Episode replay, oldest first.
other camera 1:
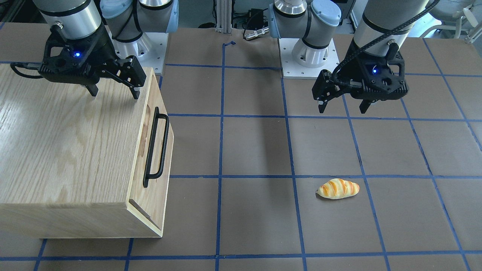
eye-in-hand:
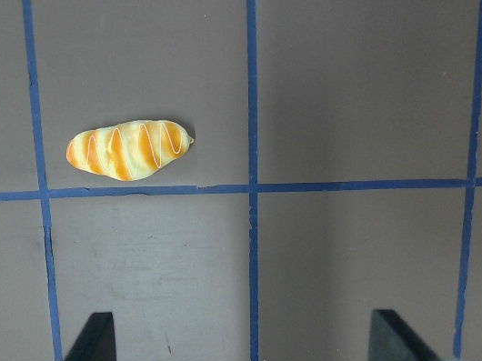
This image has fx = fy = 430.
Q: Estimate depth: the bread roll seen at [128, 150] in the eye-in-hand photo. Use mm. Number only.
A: 440
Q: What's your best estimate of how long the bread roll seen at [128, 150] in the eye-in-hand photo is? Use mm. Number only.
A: 134
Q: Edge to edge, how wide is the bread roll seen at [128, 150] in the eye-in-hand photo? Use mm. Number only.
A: 62
